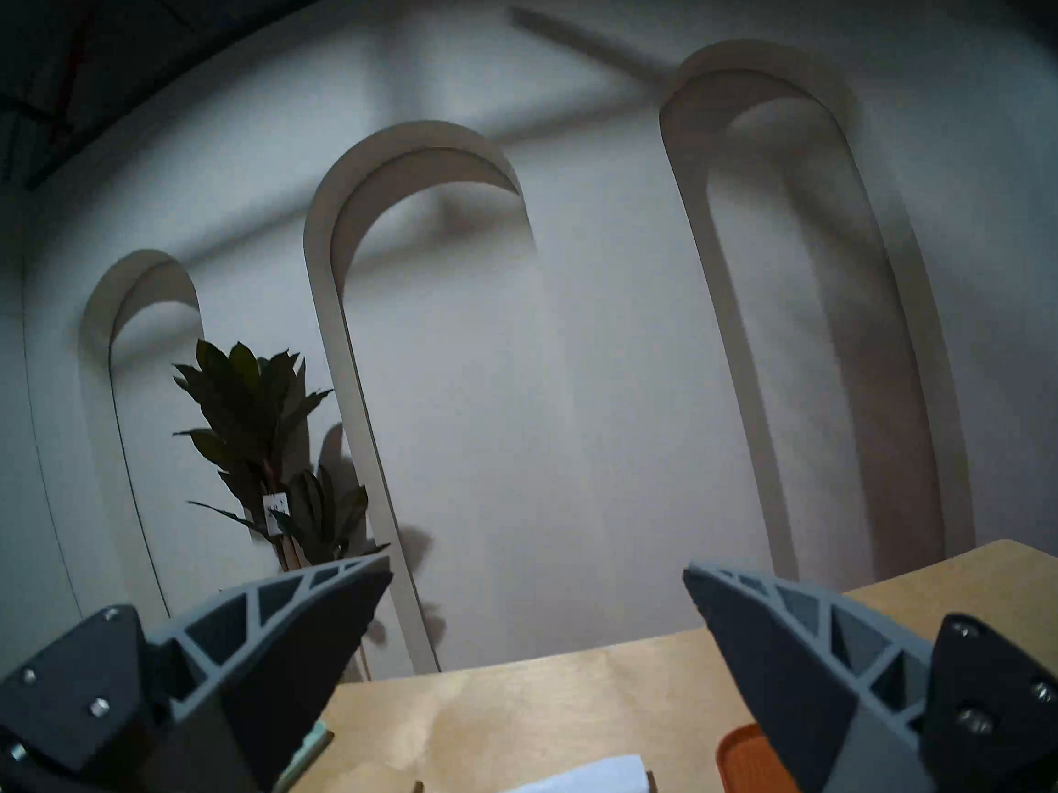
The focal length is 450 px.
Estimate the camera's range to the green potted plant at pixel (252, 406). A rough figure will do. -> approximately 1.28 m
